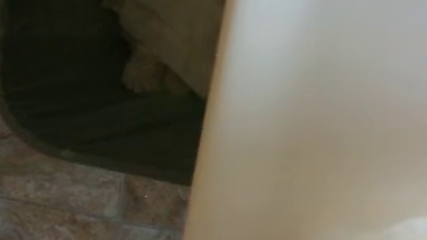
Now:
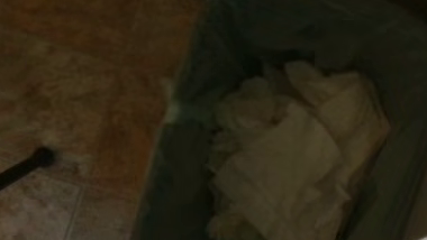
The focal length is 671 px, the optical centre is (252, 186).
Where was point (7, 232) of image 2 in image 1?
out of view
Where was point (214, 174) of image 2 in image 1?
[117, 14]
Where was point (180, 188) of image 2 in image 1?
[58, 19]
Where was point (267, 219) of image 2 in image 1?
[183, 55]
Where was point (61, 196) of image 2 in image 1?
out of view
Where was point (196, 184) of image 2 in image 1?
[89, 20]
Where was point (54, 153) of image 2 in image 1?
out of view
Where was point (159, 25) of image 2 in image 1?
out of view
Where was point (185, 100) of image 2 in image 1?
out of view
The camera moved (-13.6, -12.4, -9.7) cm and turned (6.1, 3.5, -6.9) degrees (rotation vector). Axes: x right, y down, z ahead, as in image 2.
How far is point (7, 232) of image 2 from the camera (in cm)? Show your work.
Same point in image 1: out of view, so can't triangulate
Estimated depth: about 109.0 cm
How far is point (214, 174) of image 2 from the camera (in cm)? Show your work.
Same point in image 1: (117, 14)
Lens distortion: small
Without the rotation = (117, 14) rotated by (-6.1, -3.5, 6.9) degrees = (95, 69)
Shift in x = 95 - 214 = -119 px
Pixels from centre = 95 - 252 = -157 px
Depth = (focal length * move right - pixels from centre * move ahead) / shift = (671 * (-13.6) - (-157) * (-9.7)) / (-119) = (-9125.6 - 1522.9) / (-119) = -10648.5 / (-119) = 89.5 cm
